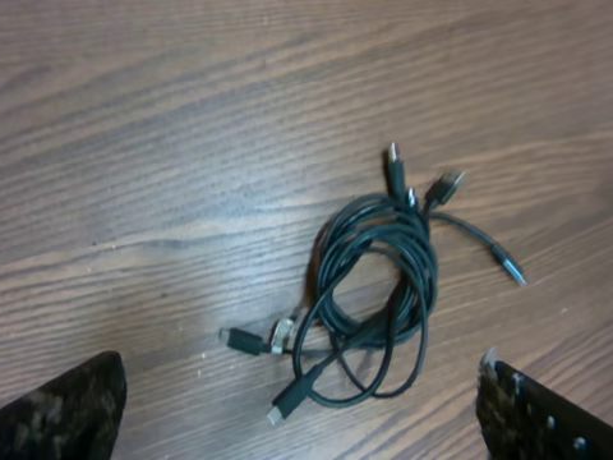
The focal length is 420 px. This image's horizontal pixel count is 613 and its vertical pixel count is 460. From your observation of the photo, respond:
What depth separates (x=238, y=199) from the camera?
28.1cm

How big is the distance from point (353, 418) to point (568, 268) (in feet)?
0.723

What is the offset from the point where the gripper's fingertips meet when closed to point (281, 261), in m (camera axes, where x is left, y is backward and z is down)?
(0.016, -0.188, -0.013)

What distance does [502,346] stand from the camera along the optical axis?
0.318 metres

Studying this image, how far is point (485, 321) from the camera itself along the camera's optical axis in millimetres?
317

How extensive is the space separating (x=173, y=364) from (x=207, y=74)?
7.64 inches

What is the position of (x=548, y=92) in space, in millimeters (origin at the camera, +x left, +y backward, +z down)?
(-215, -366, -122)

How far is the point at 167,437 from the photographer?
0.250 metres

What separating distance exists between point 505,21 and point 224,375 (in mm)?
373

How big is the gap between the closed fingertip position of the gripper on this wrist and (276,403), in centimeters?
14.6

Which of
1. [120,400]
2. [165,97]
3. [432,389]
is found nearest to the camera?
[120,400]

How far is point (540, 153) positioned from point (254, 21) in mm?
260

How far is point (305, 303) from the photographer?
0.283 meters

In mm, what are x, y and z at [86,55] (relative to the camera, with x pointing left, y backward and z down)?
(144, -269, -114)

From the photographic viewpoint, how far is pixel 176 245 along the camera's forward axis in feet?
0.874

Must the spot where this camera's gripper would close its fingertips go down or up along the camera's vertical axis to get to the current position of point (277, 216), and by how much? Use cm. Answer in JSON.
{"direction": "up", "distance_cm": 4.3}

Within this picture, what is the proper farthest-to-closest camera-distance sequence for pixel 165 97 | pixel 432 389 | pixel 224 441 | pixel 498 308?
pixel 498 308
pixel 432 389
pixel 165 97
pixel 224 441

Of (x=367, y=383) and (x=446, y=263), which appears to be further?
(x=446, y=263)

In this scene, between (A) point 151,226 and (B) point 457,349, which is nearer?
(A) point 151,226

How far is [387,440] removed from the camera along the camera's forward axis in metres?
0.285

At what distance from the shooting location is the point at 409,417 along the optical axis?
0.954 feet

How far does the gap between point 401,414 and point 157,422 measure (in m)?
0.162

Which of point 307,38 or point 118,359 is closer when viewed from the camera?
point 118,359

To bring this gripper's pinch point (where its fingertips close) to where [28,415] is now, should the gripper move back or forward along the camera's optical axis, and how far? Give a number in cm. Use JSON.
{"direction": "back", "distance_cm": 3.1}

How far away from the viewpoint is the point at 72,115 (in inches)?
10.28

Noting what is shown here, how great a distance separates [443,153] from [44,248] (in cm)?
28.7

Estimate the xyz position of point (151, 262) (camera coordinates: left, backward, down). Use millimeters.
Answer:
(98, -261, 20)
